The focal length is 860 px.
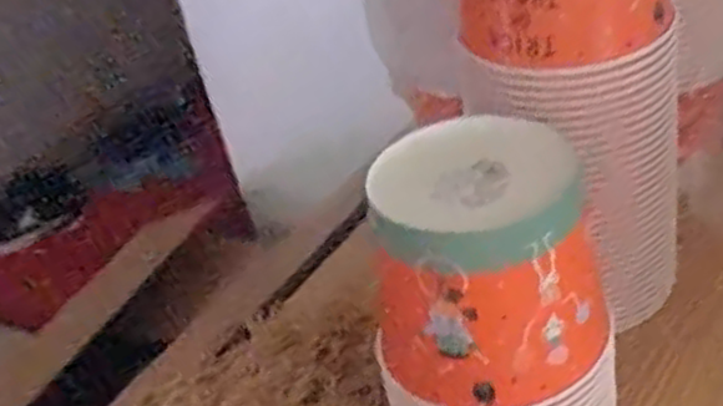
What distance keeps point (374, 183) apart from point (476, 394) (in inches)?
5.67

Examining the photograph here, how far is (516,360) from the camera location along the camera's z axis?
504mm

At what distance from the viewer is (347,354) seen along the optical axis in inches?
27.39

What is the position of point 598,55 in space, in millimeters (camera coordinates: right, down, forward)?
(156, -98, 555)

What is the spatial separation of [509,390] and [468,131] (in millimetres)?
166

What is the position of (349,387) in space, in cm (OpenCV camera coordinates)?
(-0.7, 13.9, 65.6)

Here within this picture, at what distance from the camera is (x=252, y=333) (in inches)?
29.59

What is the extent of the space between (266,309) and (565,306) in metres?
0.349

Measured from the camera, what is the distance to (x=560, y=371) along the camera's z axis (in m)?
0.521

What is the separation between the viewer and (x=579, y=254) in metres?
0.511

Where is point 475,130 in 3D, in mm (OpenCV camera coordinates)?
(73, -47, 550)

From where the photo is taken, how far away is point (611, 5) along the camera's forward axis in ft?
1.779

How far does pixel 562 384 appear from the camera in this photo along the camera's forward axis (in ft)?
1.725

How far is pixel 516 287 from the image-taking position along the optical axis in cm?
48.4

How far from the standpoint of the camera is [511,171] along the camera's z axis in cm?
51.7
